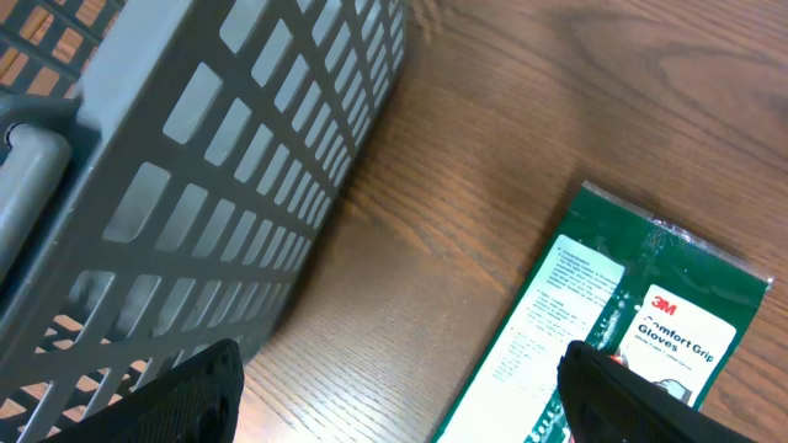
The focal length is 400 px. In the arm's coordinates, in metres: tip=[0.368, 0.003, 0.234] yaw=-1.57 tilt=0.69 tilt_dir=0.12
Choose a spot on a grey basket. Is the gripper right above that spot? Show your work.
Grey basket: at (234, 87)
Spot straight below the gripper: (423, 330)
Offset right in the image ~ -0.067 m
Offset up in the image ~ 0.096 m
Image right, in the arm's axes = (cos(yaw), sin(yaw)) = (cos(-1.57), sin(-1.57)) = (0.001, -1.000)
Image up, in the arm's axes = (-sin(yaw), cos(yaw)) = (1.000, 0.001)
Move = offset right * image right + offset up * image up = -0.067 * (0.001, -1.000) + 0.096 * (1.000, 0.001) = (0.096, 0.067) m
Goal = tip + move = (0.368, 0.003) + (0.096, 0.067) = (0.464, 0.070) m
Length of the move = sqrt(0.096**2 + 0.067**2) = 0.117 m
Lined up (within 0.02 m)? 0.117 >= 0.02, so no
